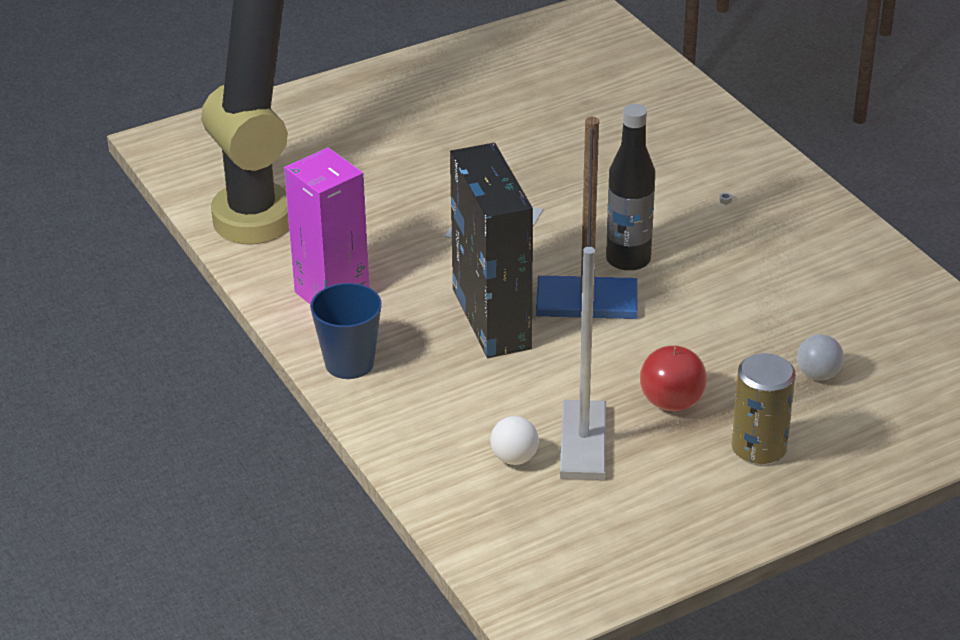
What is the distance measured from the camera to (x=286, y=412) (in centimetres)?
372.8

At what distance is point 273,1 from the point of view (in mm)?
2599

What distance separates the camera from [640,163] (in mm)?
2632

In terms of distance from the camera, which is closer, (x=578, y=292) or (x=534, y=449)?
(x=534, y=449)

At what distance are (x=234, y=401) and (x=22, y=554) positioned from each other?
50.1 cm

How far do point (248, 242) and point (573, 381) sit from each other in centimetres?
51.3

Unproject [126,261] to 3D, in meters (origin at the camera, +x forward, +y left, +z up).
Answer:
(4.087, 0.698, 0.116)

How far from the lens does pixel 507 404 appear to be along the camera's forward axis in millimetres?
2518

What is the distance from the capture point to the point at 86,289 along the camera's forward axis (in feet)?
13.179

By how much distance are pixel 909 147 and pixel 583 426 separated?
215.1 cm

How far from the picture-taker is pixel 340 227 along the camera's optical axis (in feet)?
8.471

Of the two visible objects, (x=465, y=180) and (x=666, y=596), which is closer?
(x=666, y=596)

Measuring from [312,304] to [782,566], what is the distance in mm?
651

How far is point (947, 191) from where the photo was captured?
4249 mm

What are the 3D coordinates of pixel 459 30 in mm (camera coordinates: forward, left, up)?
(4769, 47, 667)

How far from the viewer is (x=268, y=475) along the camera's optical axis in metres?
3.598

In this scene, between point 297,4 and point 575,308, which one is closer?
point 575,308
